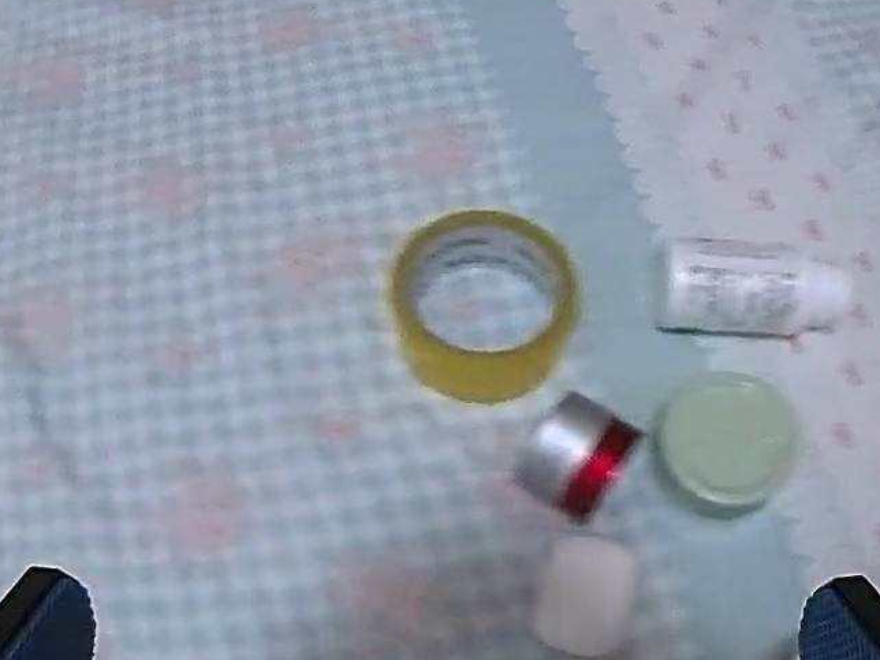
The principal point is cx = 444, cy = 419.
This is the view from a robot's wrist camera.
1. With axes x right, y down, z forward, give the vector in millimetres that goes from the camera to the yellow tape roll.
(5, -58, 456)
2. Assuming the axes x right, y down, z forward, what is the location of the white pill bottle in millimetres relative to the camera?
(134, -32, 421)
